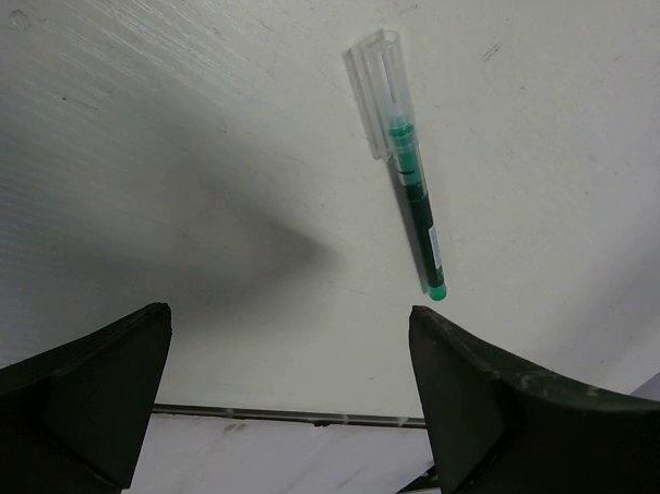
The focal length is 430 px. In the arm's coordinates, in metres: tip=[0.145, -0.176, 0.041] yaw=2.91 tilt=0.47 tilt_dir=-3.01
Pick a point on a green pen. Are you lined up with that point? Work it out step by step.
Green pen: pixel (374, 60)
Where the gripper would land: (257, 262)
Offset right in the picture ~ 0.043 m
Offset up in the picture ~ 0.071 m
Picture right, in the arm's axes = (cos(yaw), sin(yaw)) = (cos(2.91), sin(2.91)) = (-0.973, 0.230)
Picture up, in the arm's axes = (-sin(yaw), cos(yaw)) = (-0.230, -0.973)
Move = offset right * picture right + offset up * picture up = 0.043 * (-0.973, 0.230) + 0.071 * (-0.230, -0.973) = (-0.058, -0.059) m
Goal = tip + move = (0.145, -0.176) + (-0.058, -0.059) = (0.087, -0.235) m
Distance to move = sqrt((-0.058)**2 + (-0.059)**2) = 0.083 m
Lined up (within 0.02 m)? 0.083 >= 0.02, so no
